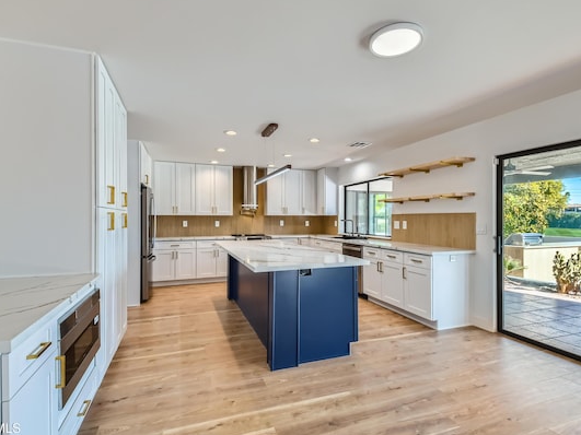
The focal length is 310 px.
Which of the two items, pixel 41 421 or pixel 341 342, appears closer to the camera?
pixel 41 421

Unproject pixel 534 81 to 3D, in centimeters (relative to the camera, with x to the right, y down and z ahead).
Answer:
(203, -113, 254)

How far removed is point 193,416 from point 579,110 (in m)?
3.97

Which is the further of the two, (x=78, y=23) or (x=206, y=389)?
(x=206, y=389)

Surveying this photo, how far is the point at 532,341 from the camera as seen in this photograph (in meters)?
3.10

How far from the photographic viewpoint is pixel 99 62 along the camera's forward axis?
218 centimetres

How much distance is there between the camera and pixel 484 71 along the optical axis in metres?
2.38

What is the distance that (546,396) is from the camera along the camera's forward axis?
219cm

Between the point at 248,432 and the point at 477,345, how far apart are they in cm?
248

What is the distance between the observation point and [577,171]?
9.26 feet

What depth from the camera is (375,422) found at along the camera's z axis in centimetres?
193

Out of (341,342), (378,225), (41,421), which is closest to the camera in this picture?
(41,421)

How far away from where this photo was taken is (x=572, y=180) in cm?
285

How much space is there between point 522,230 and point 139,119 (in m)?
4.44

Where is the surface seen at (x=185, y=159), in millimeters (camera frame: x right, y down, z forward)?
(-2001, -1116, 5877)

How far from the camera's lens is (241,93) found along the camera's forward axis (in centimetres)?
283

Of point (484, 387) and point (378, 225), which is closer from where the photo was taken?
point (484, 387)

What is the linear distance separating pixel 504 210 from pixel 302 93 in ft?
8.50

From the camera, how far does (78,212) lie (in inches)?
82.7

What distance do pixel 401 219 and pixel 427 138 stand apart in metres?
1.31

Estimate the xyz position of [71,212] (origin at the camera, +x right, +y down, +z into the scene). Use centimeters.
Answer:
(-148, -3, 209)

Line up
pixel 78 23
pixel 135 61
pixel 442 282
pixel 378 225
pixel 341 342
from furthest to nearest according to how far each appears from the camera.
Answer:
1. pixel 378 225
2. pixel 442 282
3. pixel 341 342
4. pixel 135 61
5. pixel 78 23

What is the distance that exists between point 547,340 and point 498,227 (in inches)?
47.0
